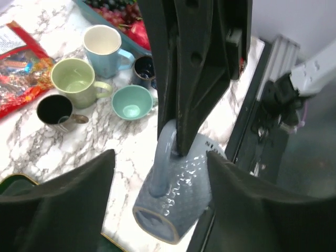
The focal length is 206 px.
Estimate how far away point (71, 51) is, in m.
0.550
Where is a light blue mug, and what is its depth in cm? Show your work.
Location: (104, 46)
Edge pixels: (102, 25), (102, 76)
Apparent size = 76 - 25 = 51 px
Actual size ≈ 11.9 cm
Depth = focal length * actual size / apparent size = 206 * 11.9 / 51 = 48.1 cm
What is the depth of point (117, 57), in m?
0.473
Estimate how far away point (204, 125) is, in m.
0.557
